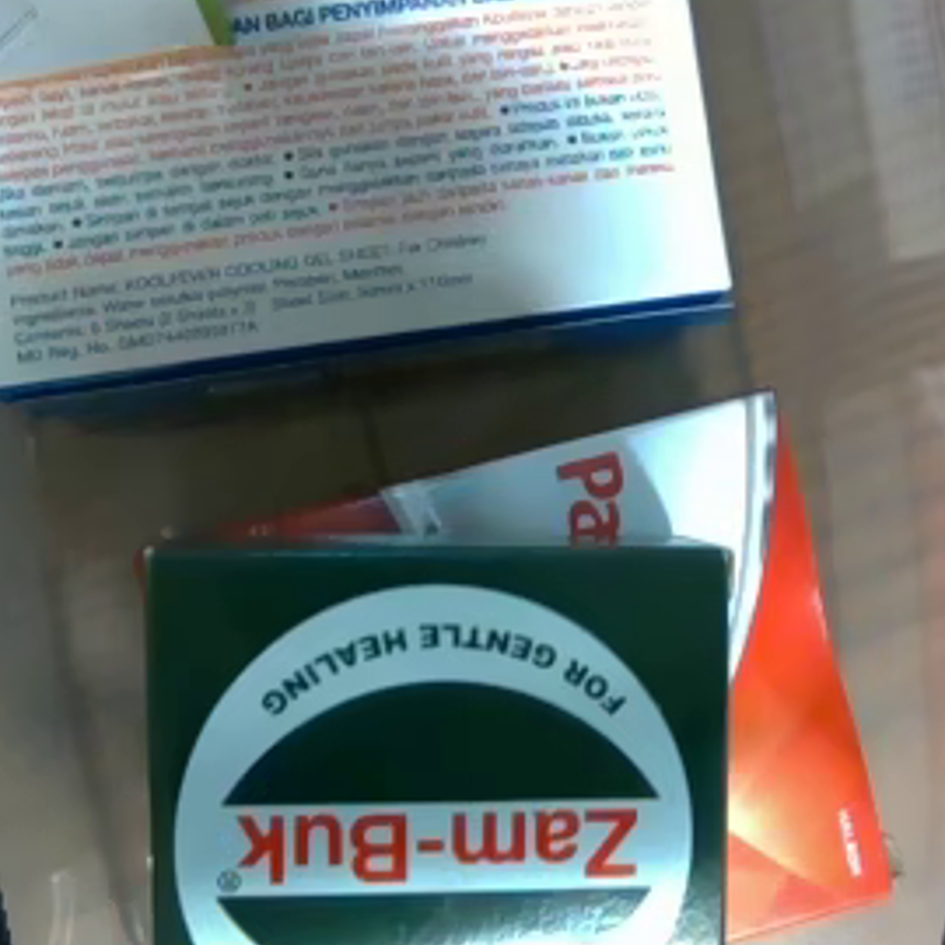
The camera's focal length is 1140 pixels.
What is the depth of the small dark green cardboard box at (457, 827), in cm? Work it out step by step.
Physical size ≈ 6.1 cm
Opposite edges: (157, 830), (724, 825)
Apparent size = √((724 − 157)² + (830 − 825)²) = 567 px
Depth = focal length × physical size / apparent size = 1140 × 6.1 / 567 = 12.3 cm
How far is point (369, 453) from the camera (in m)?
0.179
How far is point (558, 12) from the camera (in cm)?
14.8
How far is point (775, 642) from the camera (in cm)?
14.9
